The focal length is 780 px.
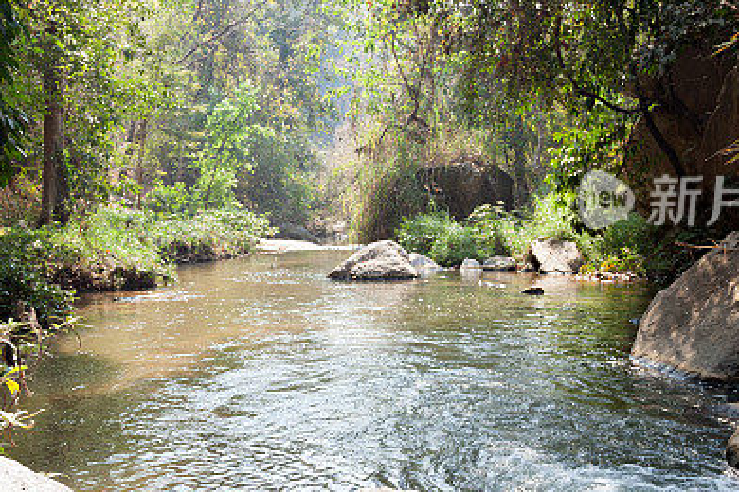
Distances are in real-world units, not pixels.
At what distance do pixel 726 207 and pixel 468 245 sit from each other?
10050 millimetres

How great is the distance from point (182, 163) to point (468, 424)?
28.6m

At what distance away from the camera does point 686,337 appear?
926cm

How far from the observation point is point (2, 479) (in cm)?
349

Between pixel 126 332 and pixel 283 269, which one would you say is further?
pixel 283 269

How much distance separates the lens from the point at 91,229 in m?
16.8

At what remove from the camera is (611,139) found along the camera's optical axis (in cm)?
1110

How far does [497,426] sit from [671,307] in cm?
357

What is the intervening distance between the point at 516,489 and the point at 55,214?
13.5 metres

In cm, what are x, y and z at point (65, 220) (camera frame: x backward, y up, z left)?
(-1685, 56, 694)

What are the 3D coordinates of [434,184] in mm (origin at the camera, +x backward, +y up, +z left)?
(-25380, 1992, -1963)

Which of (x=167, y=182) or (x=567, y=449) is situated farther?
(x=167, y=182)

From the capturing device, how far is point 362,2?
11765 mm

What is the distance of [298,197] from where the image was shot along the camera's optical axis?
36.6 m

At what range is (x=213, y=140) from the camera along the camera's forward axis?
31096mm

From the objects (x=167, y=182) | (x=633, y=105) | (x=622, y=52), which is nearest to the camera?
(x=622, y=52)

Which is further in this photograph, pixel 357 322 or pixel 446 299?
pixel 446 299

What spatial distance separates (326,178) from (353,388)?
28.4 m

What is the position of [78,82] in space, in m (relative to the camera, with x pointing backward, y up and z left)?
(-15.76, 3.52, 6.24)

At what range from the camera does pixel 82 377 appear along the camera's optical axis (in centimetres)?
864

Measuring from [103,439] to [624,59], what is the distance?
7.26 metres

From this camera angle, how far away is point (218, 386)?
28.0 feet

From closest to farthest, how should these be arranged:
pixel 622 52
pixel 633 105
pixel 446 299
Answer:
pixel 622 52, pixel 633 105, pixel 446 299
